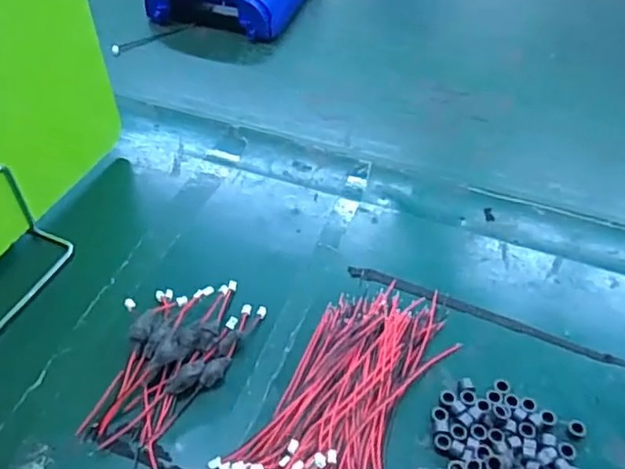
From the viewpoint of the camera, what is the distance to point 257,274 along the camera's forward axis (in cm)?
47.8

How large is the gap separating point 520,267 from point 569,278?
0.116ft

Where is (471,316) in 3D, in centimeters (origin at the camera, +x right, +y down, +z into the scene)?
(11.3, 5.8, 45.0)

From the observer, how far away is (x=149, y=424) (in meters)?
0.394

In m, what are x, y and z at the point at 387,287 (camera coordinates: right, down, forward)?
(0.054, 0.038, 0.457)

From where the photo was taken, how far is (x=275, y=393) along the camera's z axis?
41.5 cm

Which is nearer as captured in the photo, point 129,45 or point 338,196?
point 338,196

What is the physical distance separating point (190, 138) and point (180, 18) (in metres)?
0.209

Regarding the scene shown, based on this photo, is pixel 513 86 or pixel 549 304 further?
pixel 513 86

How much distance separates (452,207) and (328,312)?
0.152 meters

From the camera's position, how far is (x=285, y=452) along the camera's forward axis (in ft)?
1.225

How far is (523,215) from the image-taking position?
1.696ft

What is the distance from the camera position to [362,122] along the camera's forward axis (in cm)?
61.0

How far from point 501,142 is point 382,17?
0.311 m

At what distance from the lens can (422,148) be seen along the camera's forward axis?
0.585 metres

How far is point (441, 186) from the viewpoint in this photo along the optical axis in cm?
54.3

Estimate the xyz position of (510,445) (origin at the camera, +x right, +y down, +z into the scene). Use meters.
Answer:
(0.118, 0.125, 0.384)

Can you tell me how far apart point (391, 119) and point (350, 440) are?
0.337 metres

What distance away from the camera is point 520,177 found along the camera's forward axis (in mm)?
550

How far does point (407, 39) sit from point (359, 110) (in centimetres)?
17.1

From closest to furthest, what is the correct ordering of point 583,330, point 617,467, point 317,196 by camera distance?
point 617,467 → point 583,330 → point 317,196

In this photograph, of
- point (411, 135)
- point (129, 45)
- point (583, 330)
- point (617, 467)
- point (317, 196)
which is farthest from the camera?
point (129, 45)

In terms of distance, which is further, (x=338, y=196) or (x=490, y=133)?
(x=490, y=133)
